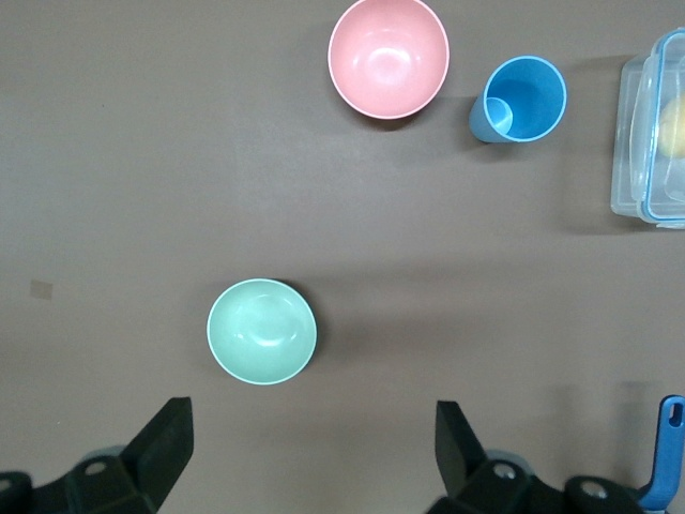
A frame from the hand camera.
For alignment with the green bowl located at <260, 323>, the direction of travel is left.
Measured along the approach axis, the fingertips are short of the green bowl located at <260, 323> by 38.4 cm.
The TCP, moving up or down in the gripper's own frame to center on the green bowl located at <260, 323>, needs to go 7.2 cm down.
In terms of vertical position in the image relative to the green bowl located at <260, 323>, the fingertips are further down.
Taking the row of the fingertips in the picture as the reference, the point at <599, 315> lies above it.
